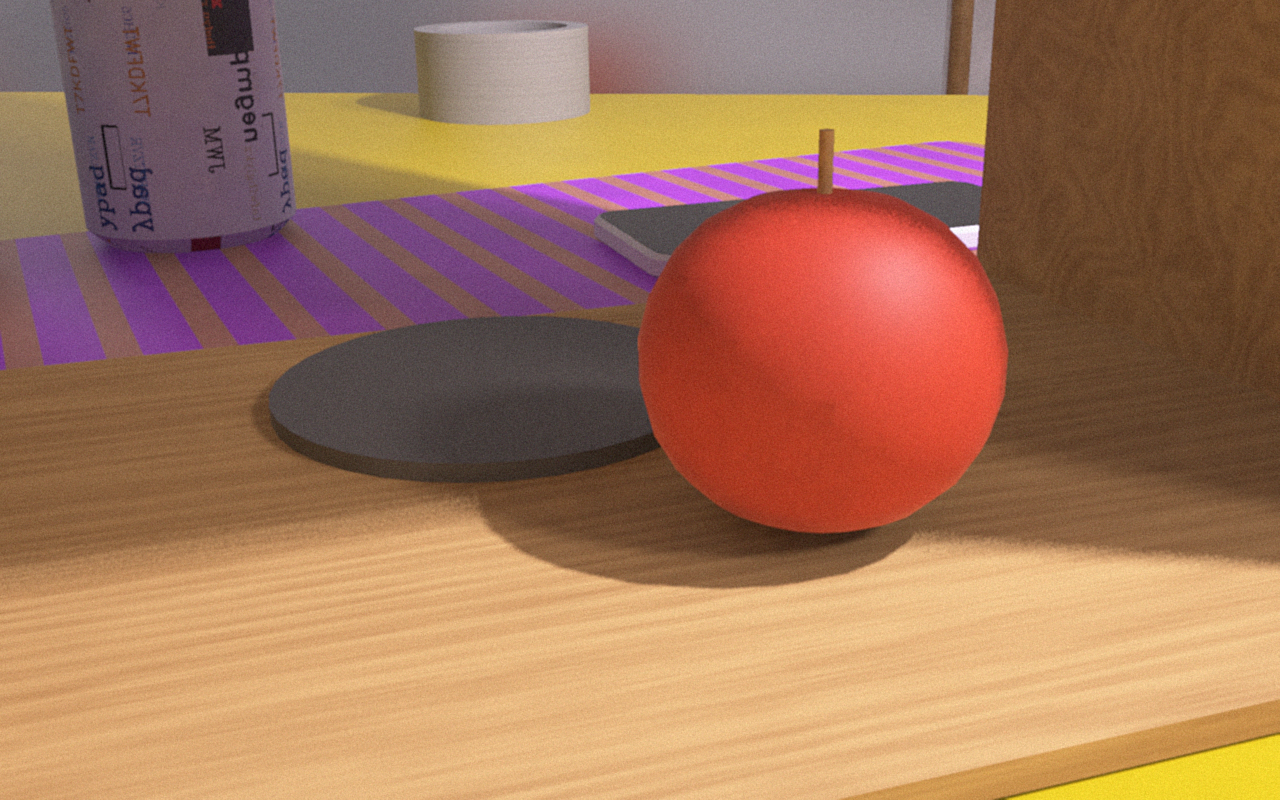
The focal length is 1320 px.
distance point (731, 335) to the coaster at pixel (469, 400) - 9.5 centimetres
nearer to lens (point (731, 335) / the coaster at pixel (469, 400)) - point (731, 335)
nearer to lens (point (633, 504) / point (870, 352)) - point (870, 352)
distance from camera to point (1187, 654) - 18.8 centimetres
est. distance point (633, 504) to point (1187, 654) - 9.6 centimetres
